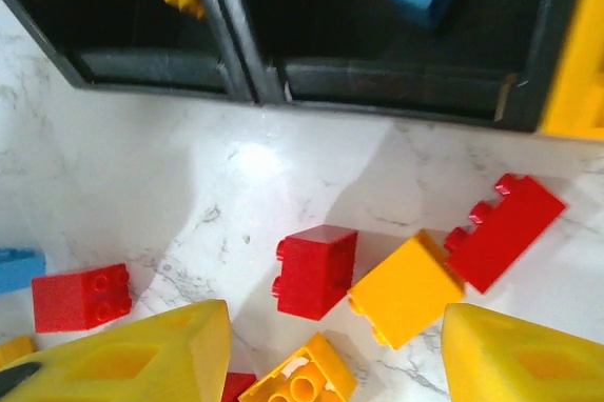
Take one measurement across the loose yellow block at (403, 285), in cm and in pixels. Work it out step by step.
Physical size ≈ 3.2 cm
Edges: (382, 259), (432, 322)
Apparent size = √((432 − 382)² + (322 − 259)²) = 80 px
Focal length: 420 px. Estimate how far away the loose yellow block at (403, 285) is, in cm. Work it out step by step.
Depth = focal length × physical size / apparent size = 420 × 3.2 / 80 = 16.8 cm
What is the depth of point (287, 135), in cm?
22.5
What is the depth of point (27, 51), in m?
0.288
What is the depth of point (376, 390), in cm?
20.5
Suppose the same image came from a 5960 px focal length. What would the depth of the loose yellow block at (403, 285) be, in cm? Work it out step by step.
Depth = focal length × physical size / apparent size = 5960 × 3.2 / 80 = 238.4 cm
